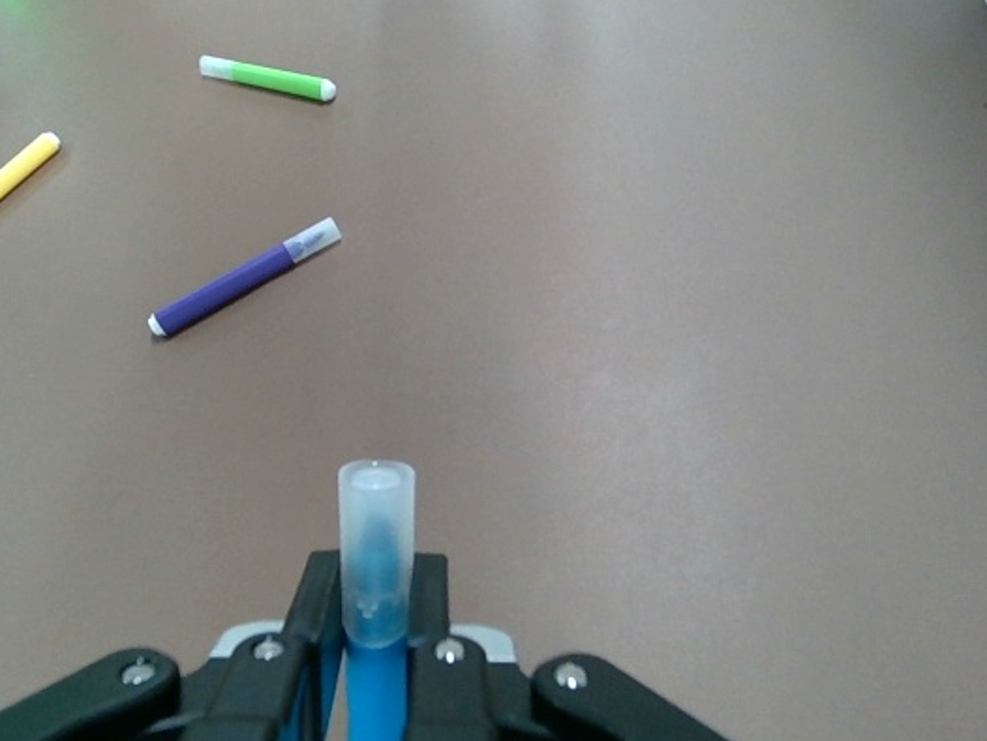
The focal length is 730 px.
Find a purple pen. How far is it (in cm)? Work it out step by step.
Position in the image: (323, 235)
Opposite edges: (153, 329), (337, 228)
Apparent size = √((337 - 153)² + (329 - 228)²) = 210 px
Actual size ≈ 13.0 cm
Distance = focal length · actual size / apparent size = 730 · 13.0 / 210 = 45.2 cm
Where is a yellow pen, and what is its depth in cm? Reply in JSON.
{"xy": [44, 147], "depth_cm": 57.5}
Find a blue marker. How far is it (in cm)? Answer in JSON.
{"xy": [374, 488], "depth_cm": 14.2}
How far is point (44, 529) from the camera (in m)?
0.391
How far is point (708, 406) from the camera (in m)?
0.363
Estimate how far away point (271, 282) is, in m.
0.462
